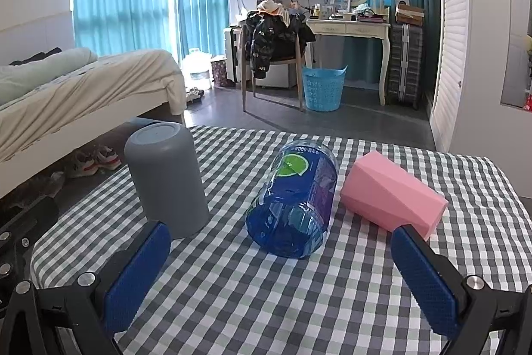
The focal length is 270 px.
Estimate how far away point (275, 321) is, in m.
0.166
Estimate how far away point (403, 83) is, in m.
2.039
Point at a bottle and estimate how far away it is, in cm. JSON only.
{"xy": [287, 220], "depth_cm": 20.0}
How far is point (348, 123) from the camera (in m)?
1.845
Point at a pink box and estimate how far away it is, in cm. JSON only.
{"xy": [378, 191], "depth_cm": 23.1}
